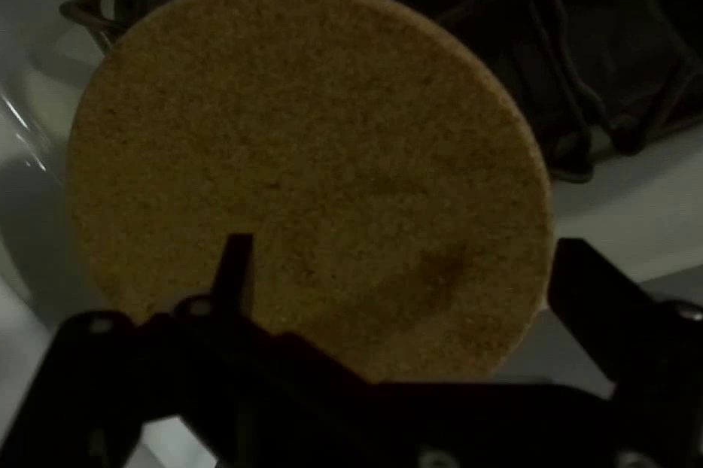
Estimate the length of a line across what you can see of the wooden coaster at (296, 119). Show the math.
True span: about 17.0 cm
Opposite edges: (78, 111), (551, 230)
Apparent span = sqrt((551 - 78)^2 + (230 - 111)^2) = 488 px
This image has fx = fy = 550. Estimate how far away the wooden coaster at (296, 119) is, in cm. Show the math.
Distance = focal length * true span / apparent span = 550 * 17.0 / 488 = 19.2 cm
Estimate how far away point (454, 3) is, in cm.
26.1
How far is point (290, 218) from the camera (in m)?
0.204
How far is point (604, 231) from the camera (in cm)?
29.4
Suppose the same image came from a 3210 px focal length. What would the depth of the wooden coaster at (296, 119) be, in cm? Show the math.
Distance = focal length * true span / apparent span = 3210 * 17.0 / 488 = 111.8 cm
